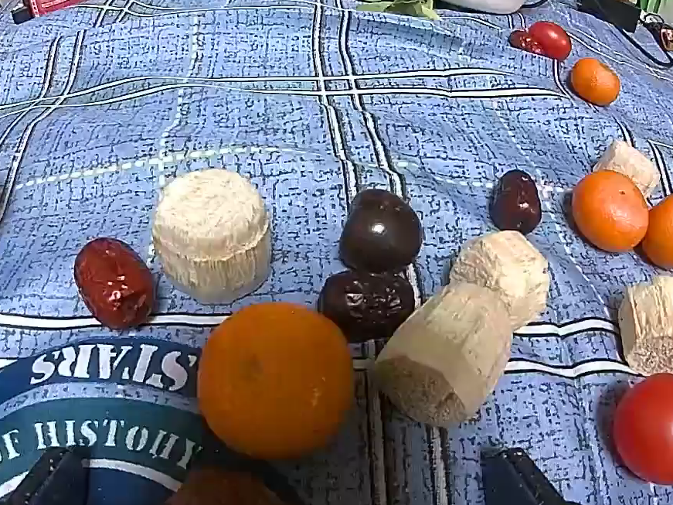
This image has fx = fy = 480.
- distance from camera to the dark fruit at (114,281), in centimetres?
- Around 12 centimetres
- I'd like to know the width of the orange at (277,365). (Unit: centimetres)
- Around 3 centimetres
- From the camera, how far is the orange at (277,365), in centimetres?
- Around 10 centimetres
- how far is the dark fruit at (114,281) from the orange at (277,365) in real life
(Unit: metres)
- Around 0.06 metres
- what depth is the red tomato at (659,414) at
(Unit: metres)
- Around 0.09 metres
